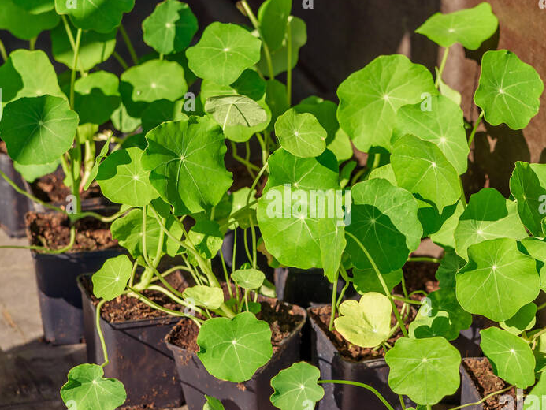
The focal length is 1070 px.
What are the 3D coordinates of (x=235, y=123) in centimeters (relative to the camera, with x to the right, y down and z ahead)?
(-8, -18, 240)

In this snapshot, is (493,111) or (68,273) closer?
(493,111)

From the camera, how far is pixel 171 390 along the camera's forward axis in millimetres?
2656

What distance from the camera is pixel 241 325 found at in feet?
7.24

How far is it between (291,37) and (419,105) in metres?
0.76

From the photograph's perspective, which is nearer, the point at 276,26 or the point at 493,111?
the point at 493,111

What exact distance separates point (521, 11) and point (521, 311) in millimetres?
771

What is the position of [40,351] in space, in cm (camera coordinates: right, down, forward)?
(-62, 39, 288)

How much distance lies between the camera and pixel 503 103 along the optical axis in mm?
2362

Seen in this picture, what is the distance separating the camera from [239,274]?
2373mm

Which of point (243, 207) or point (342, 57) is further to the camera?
point (342, 57)

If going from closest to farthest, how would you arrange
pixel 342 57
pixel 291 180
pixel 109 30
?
pixel 291 180 < pixel 109 30 < pixel 342 57

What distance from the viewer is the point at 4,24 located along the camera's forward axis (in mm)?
2976

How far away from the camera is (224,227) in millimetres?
2491

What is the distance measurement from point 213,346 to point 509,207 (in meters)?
0.68

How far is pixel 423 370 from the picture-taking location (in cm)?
200

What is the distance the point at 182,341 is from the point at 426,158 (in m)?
0.75

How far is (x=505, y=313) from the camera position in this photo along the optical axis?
78.9 inches

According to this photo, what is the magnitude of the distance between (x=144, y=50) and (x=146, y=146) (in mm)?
2559

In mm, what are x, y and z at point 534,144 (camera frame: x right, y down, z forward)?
(633, -146, 2582)

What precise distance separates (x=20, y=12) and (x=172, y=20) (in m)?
0.47

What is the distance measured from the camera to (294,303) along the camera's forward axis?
286 cm

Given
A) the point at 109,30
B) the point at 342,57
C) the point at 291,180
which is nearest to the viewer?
the point at 291,180
